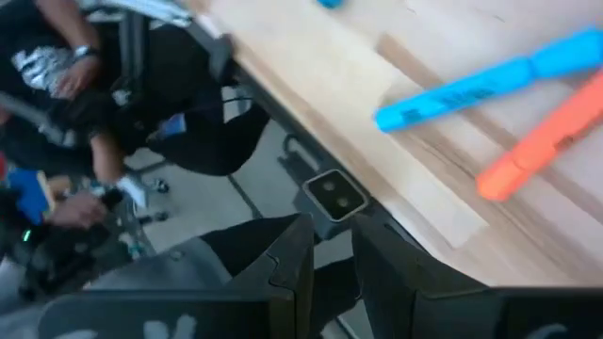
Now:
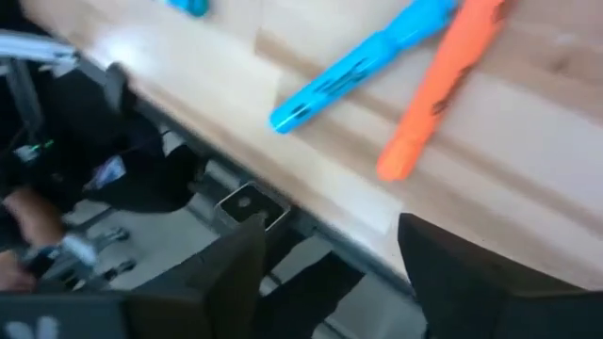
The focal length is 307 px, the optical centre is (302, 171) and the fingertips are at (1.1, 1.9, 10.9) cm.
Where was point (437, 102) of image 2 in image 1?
[567, 136]
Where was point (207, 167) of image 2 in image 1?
[290, 144]
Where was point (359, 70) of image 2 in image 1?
[488, 89]
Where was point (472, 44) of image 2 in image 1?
out of view
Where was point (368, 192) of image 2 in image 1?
[453, 205]
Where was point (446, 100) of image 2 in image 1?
[574, 136]
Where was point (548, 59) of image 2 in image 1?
out of view
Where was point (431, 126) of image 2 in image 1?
[548, 158]
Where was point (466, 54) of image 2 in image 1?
out of view
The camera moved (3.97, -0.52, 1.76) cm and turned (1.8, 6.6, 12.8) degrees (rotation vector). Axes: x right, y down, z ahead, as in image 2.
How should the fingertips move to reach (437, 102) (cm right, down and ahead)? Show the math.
Match in image 1: (567, 136)
Lens distortion: small
With the camera's turn undone = (567, 136) rotated by (-1.8, -6.6, -12.8) degrees = (498, 99)
Shift in x = 498 - 437 = 61 px
Pixels from centre = 498 - 302 = 196 px
Depth = (focal length * move right - pixels from centre * move ahead) / shift = (307 * 3.97 - 196 * 1.76) / 61 = (1218.79 - 344.96) / 61 = 873.83 / 61 = 14.3 cm
Right of the camera = (x - centre x) * depth / focal length = (437 - 302) * 14.3 / 307 = 6.3 cm
Down from the camera = (y - centre y) * depth / focal length = (102 - 171) * 14.3 / 307 = -3.2 cm
Offset = (right, down, depth) - fingertips = (6.3, -3.2, 14.3) - (1.1, 1.9, 10.9) = (5.2, -5.1, 3.4) cm
If I closed now, would that point be between the fingertips? no
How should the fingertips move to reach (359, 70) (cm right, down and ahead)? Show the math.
Match in image 1: (488, 89)
Lens distortion: small
With the camera's turn undone = (488, 89) rotated by (-1.8, -6.6, -12.8) degrees = (422, 71)
Shift in x = 422 - 359 = 63 px
Pixels from centre = 422 - 302 = 120 px
Depth = (focal length * move right - pixels from centre * move ahead) / shift = (307 * 3.97 - 120 * 1.76) / 63 = (1218.79 - 211.2) / 63 = 1007.59 / 63 = 16.0 cm
Right of the camera = (x - centre x) * depth / focal length = (359 - 302) * 16.0 / 307 = 3.0 cm
Down from the camera = (y - centre y) * depth / focal length = (70 - 171) * 16.0 / 307 = -5.3 cm
Offset = (right, down, depth) - fingertips = (3.0, -5.3, 16.0) - (1.1, 1.9, 10.9) = (1.9, -7.2, 5.1) cm
If I closed now, would that point be between the fingertips? no
